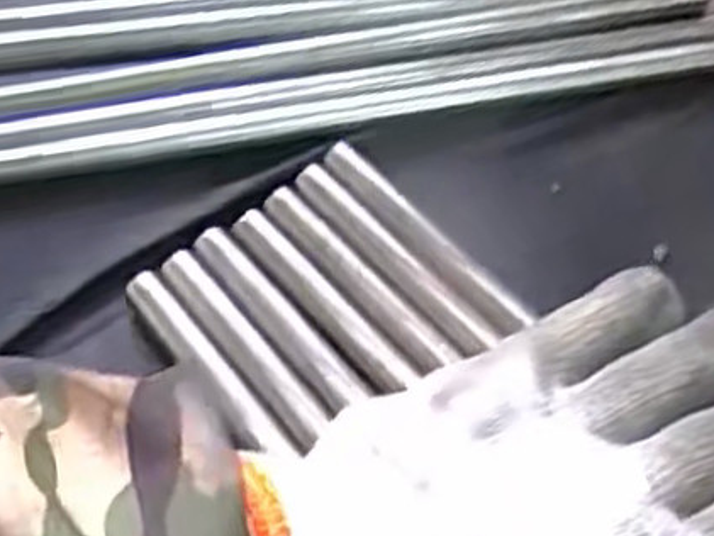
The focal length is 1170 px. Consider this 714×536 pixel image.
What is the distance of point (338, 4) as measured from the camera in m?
0.457

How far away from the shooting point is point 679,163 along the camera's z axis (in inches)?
16.97

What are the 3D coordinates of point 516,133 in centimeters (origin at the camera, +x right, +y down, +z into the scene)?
(6.0, -5.1, 43.7)

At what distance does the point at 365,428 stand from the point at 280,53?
176mm

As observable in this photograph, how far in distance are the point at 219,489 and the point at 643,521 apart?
111 mm

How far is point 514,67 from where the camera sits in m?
0.446

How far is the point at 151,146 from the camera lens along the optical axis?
0.428m

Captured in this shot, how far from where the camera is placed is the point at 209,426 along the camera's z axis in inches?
10.19

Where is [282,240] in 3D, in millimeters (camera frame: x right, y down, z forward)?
(-25, -10, 398)

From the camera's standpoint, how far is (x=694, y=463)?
321 millimetres

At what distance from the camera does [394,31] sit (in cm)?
44.6

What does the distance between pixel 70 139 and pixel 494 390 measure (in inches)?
7.67

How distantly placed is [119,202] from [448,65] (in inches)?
5.32

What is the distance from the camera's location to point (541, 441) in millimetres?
307

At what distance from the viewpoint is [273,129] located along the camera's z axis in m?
0.432

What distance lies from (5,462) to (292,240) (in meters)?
0.179

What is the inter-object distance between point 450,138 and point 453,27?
48 millimetres

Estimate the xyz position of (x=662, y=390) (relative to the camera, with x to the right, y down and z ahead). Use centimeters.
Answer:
(8.5, 3.4, 33.5)
